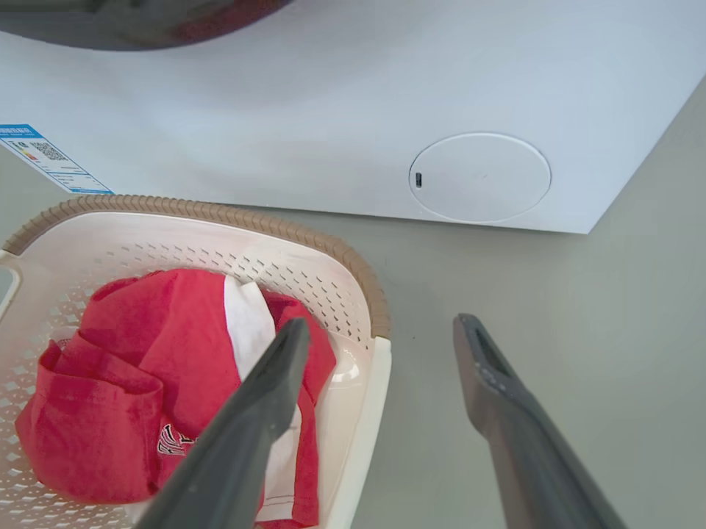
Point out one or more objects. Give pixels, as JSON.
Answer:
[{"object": "white washer", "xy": [346, 110]}, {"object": "round cover", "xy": [479, 178]}]

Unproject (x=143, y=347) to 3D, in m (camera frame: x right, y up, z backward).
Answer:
(-0.156, -0.062, -0.275)

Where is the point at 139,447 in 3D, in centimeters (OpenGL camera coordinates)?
(-14.7, -12.6, -25.1)

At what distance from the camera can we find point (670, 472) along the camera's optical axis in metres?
0.233

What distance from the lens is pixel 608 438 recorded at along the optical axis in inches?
9.91

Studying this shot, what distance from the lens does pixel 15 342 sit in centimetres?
26.4

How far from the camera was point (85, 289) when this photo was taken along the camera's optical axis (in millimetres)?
294

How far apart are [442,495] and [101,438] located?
0.245m

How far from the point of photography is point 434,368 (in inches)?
11.74

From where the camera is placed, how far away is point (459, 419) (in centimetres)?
28.0

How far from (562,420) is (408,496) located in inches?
5.13

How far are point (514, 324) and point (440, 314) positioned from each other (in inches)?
2.39

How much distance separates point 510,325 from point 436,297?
65mm

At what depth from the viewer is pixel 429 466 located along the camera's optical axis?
27.2cm

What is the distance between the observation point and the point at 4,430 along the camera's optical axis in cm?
25.8
